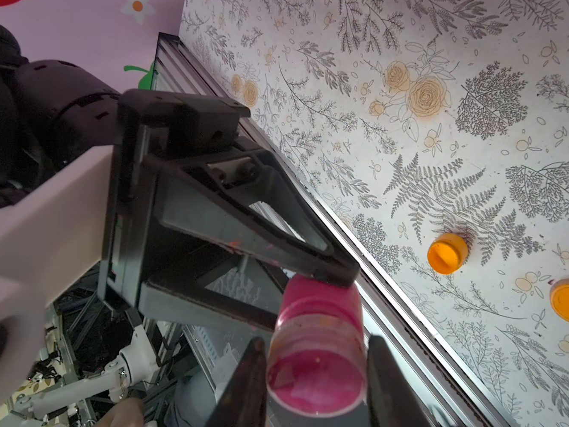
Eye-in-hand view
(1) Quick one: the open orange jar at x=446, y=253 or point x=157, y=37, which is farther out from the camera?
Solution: Point x=157, y=37 is deeper.
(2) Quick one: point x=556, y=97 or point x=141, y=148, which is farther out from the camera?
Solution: Point x=556, y=97 is deeper.
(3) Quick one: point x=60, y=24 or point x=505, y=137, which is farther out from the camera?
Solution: Point x=60, y=24 is deeper.
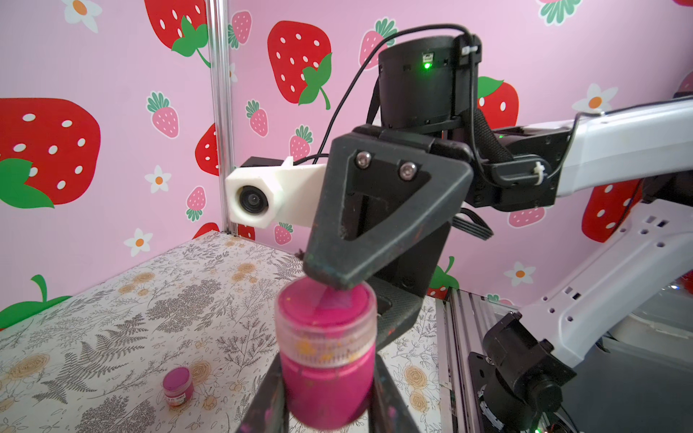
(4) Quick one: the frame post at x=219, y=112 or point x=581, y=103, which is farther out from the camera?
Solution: The frame post at x=219, y=112 is deeper.
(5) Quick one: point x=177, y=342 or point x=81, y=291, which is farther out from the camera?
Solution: Point x=81, y=291 is deeper.
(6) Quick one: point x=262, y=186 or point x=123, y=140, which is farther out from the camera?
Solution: Point x=123, y=140 is deeper.
